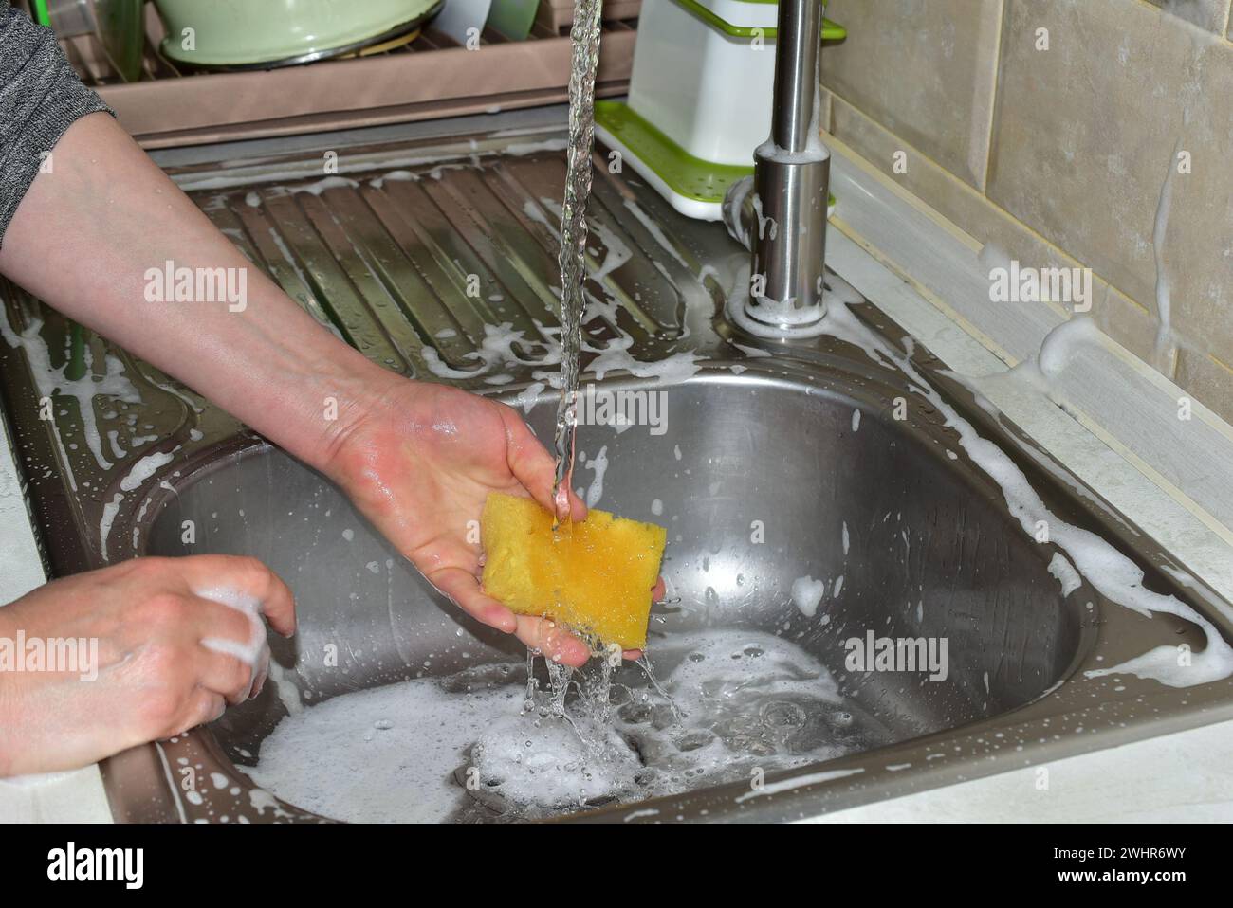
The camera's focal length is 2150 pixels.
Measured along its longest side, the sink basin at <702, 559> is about 380 millimetres.
